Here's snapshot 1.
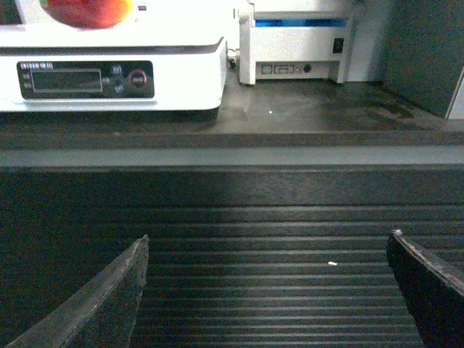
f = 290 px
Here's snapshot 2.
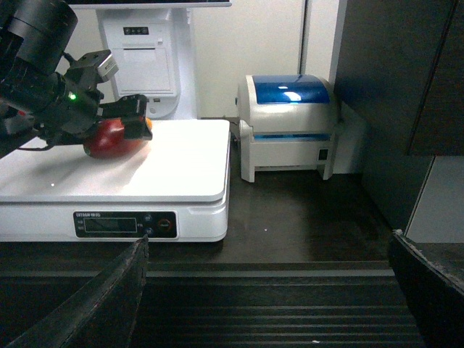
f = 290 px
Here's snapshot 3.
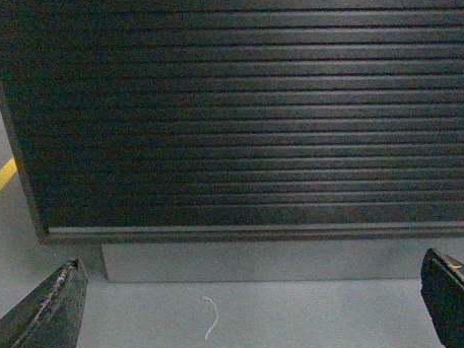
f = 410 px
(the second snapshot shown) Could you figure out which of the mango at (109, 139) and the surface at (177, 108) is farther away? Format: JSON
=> {"estimate": "surface at (177, 108)"}
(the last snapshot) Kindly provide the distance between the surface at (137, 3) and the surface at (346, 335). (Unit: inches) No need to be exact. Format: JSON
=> {"estimate_in": 26}
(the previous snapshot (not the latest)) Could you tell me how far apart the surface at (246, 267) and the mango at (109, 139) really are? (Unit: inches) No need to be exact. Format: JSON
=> {"estimate_in": 10}
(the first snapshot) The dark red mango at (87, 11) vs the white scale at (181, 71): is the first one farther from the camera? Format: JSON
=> {"estimate": true}
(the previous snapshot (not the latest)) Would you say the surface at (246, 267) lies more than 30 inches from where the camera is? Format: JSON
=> {"estimate": false}
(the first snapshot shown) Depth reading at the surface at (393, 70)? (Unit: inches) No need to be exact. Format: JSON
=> {"estimate_in": 17}
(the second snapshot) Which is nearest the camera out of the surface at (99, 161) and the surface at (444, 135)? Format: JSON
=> {"estimate": "surface at (444, 135)"}
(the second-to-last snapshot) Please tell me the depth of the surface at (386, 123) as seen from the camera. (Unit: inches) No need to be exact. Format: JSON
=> {"estimate_in": 13}
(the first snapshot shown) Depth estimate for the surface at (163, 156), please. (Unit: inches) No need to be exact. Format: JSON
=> {"estimate_in": 12}
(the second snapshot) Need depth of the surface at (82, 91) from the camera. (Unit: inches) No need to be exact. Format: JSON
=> {"estimate_in": 13}
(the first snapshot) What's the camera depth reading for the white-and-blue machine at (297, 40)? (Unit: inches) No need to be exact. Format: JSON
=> {"estimate_in": 17}
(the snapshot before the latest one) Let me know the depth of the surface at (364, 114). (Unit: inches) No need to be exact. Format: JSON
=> {"estimate_in": 16}
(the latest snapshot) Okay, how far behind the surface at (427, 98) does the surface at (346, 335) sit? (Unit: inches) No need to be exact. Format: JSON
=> {"estimate_in": 5}
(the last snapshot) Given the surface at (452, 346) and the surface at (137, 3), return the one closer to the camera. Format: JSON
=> {"estimate": "surface at (452, 346)"}
